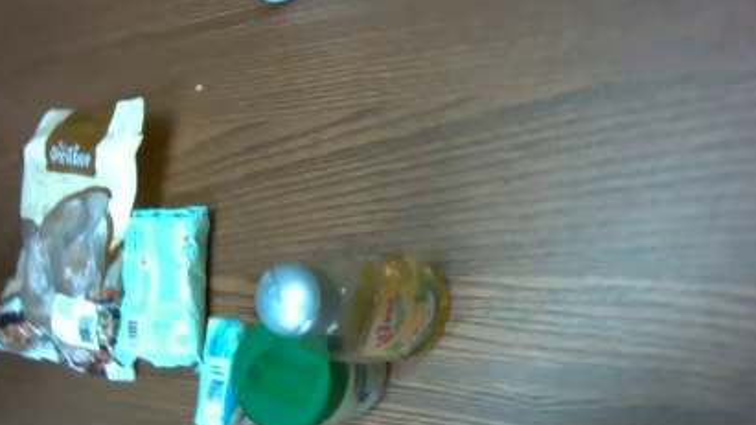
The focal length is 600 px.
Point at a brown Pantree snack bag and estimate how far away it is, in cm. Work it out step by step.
Position in the image: (52, 324)
Edge pixels: (57, 361), (66, 111)
Apparent span = √((66 - 57)² + (361 - 111)²) = 250 px
Actual span ≈ 21.4 cm
Distance = focal length · actual span / apparent span = 600 · 21.4 / 250 = 51.4 cm
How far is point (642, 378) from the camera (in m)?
0.341
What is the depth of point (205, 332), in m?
0.457
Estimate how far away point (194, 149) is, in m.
0.481
